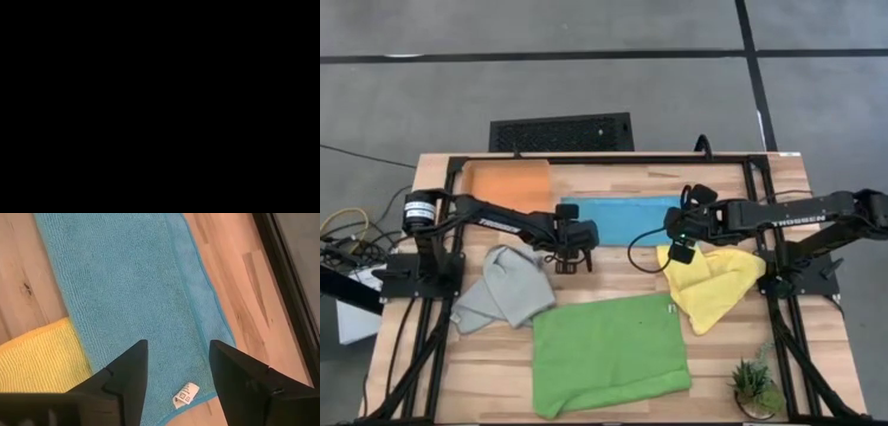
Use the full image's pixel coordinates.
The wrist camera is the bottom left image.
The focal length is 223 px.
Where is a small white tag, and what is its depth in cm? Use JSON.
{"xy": [186, 393], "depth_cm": 22.5}
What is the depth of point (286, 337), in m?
0.309
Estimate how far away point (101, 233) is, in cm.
21.8
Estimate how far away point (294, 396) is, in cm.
5.6
